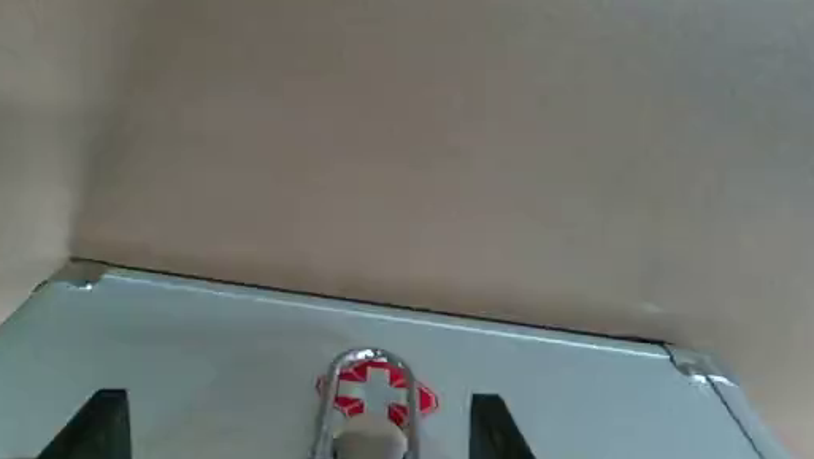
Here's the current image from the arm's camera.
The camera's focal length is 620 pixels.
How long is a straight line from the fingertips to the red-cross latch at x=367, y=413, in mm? Approx. 19 mm
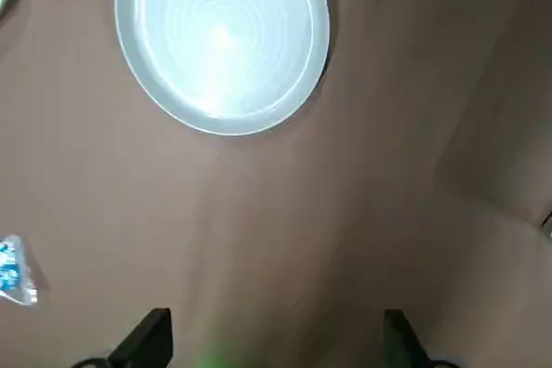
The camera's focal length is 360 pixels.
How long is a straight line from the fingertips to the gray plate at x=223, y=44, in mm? Approx. 262 mm
